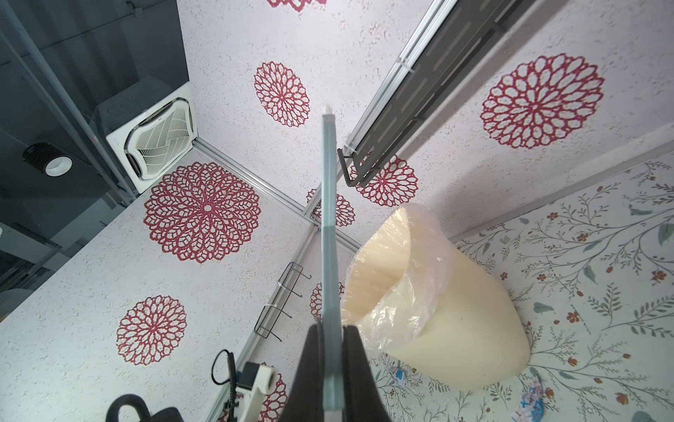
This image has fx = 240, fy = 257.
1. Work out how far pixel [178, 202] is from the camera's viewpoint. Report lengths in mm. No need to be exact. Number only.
851
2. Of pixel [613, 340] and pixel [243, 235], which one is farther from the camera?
pixel [243, 235]
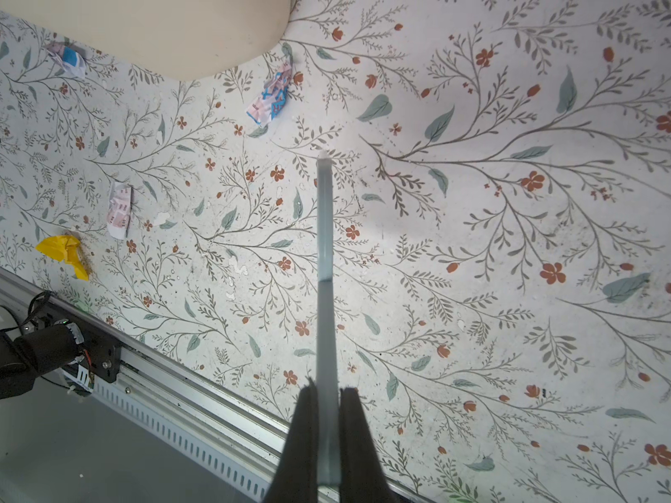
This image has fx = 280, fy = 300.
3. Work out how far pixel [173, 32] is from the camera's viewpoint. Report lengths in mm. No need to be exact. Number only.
225
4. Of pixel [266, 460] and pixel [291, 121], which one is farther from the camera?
pixel [266, 460]
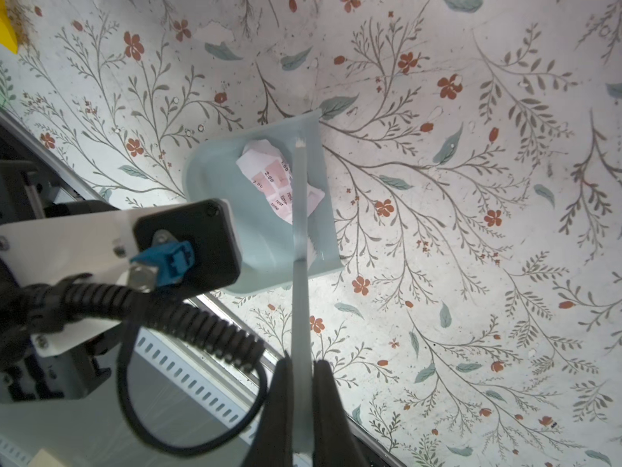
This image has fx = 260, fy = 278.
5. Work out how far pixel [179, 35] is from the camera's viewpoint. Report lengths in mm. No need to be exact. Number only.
205
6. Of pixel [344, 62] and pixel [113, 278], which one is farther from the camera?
pixel [344, 62]
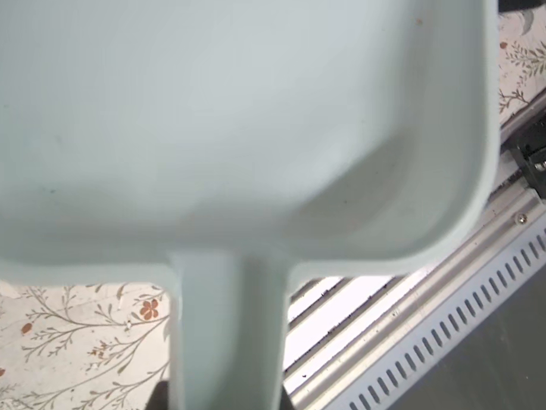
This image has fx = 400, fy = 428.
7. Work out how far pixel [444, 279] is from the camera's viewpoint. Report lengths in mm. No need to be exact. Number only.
417
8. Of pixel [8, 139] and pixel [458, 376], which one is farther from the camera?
pixel [458, 376]
